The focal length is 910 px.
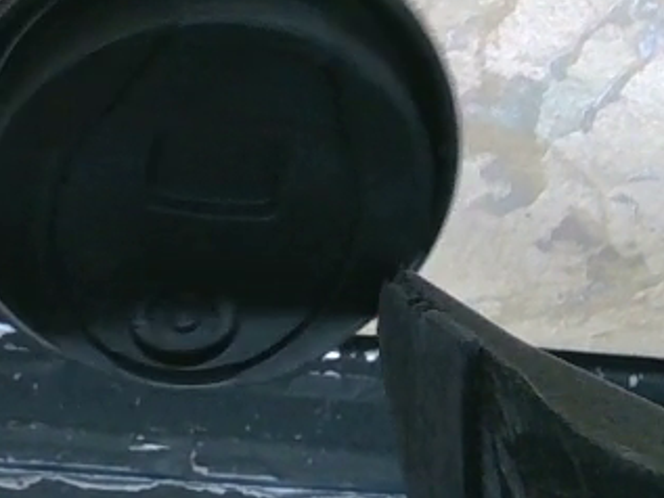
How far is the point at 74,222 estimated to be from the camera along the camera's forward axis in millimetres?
134

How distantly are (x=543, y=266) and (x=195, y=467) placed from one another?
0.461ft

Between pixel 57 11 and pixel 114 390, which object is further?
pixel 114 390

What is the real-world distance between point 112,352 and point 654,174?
8.30 inches

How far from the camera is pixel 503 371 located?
105mm

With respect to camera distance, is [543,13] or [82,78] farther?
[543,13]

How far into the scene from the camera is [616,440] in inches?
3.40

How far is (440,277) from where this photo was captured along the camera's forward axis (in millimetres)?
310

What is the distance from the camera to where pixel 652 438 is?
88 mm

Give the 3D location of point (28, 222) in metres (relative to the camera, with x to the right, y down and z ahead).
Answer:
(-0.046, -0.004, 0.133)

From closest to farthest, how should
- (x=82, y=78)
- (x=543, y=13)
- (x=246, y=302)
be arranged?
(x=82, y=78) < (x=246, y=302) < (x=543, y=13)

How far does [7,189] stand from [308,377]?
202 millimetres

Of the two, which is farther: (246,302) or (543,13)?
(543,13)

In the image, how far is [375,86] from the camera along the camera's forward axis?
132 millimetres

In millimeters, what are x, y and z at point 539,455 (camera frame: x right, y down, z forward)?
(19, 20, 92)

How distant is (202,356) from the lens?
0.150m

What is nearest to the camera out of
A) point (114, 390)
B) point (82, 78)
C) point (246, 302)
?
point (82, 78)

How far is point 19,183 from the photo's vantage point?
129 mm

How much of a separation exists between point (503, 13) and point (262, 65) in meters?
0.156

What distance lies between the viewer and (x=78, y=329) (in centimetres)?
14.3

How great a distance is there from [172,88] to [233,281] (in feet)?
0.112

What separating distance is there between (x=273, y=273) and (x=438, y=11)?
141 millimetres

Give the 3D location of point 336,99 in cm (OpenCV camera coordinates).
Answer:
(0.0, -2.1, 13.1)
